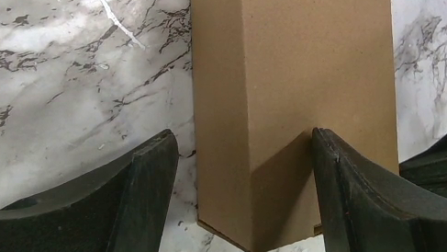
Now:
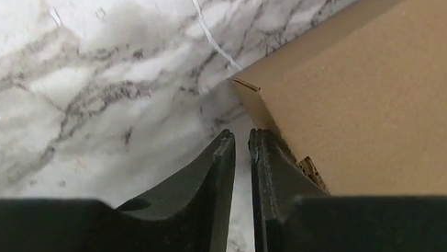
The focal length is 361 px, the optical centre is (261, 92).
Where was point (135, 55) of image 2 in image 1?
[18, 21]
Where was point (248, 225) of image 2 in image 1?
hidden
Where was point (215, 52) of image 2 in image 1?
[114, 27]
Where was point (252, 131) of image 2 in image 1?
moved
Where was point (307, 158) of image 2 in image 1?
moved
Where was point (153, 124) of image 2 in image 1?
[39, 103]
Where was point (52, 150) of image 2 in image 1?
out of view
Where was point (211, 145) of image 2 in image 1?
on the gripper
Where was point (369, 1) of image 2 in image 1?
out of view
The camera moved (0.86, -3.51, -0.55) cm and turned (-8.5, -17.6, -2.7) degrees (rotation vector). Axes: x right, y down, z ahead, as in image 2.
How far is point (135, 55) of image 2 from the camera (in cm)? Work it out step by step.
In image 1: (18, 21)
Lens distortion: small
Without the rotation = (18, 21) rotated by (8.5, 17.6, 2.7) degrees = (153, -31)
Parallax in y = -31 − 55 = -86 px
Pixels from centre = -31 − 92 = -123 px
Depth = (focal length × move down − pixels from centre × move ahead) / parallax = (361 × (-3.51) − (-123) × (-0.55)) / (-86) = (-1267.11 − 67.65) / (-86) = -1334.76 / (-86) = 15.5 cm
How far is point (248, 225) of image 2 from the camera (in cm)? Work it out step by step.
In image 1: hidden, so can't triangulate
Depth by eye ≈ 18.3 cm
